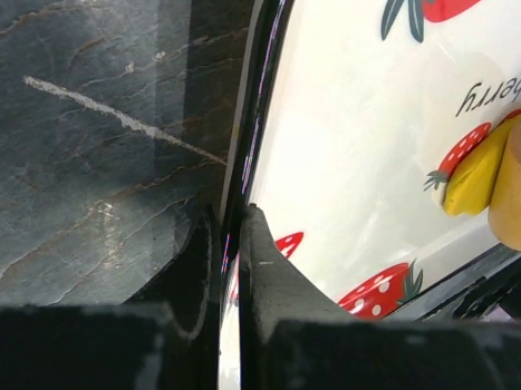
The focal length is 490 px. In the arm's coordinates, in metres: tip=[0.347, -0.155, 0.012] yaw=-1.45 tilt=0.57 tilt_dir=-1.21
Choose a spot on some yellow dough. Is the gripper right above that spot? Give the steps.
Yellow dough: at (472, 182)
Where the gripper would land: (222, 204)
Gap right in the image ≈ 0.148 m
Gap up in the image ≈ -0.066 m, after correcting for the viewing angle (in raw pixels, the point is above the landing spot)
Image right, in the arm's axes = (cos(yaw), sin(yaw)) = (cos(-1.45), sin(-1.45)) = (0.121, -0.993)
Image up, in the arm's axes = (-sin(yaw), cos(yaw)) = (0.993, 0.121)
Move = gap right × image right + gap up × image up = 0.148 × (0.121, -0.993) + (-0.066) × (0.993, 0.121) = (-0.048, -0.155) m
Goal = tip + move = (0.347, -0.155) + (-0.048, -0.155) = (0.299, -0.310) m
Length of the move = √((-0.048)² + (-0.155)²) = 0.162 m
Lined up (within 0.02 m)? 0.162 ≥ 0.02, so no
